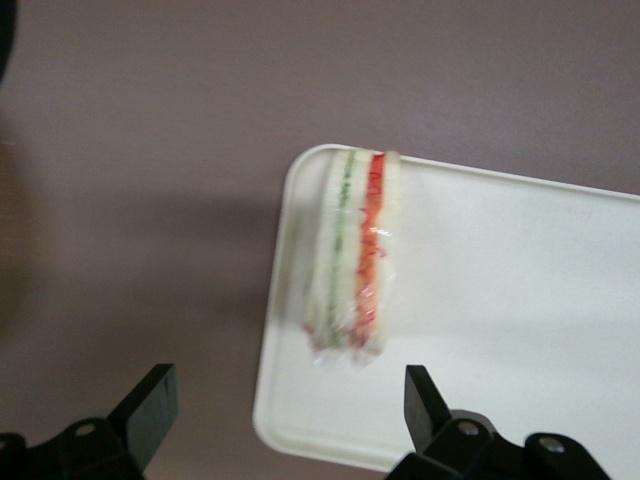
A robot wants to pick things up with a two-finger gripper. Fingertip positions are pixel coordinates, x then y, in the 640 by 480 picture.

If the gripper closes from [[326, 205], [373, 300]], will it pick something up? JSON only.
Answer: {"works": false, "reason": "too_narrow"}

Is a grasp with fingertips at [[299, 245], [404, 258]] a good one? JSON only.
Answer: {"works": true}

